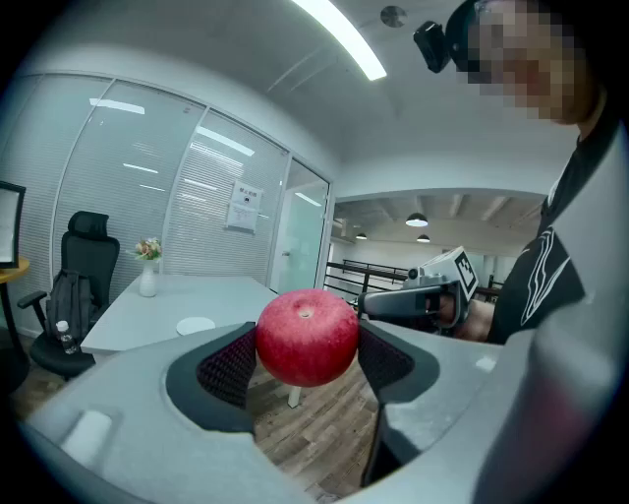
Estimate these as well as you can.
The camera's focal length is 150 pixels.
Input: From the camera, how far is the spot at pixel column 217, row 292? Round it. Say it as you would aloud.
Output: Three feet
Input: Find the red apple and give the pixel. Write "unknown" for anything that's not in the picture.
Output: column 307, row 333
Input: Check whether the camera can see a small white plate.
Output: Yes
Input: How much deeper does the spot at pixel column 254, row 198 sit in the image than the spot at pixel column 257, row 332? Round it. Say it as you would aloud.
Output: Five feet
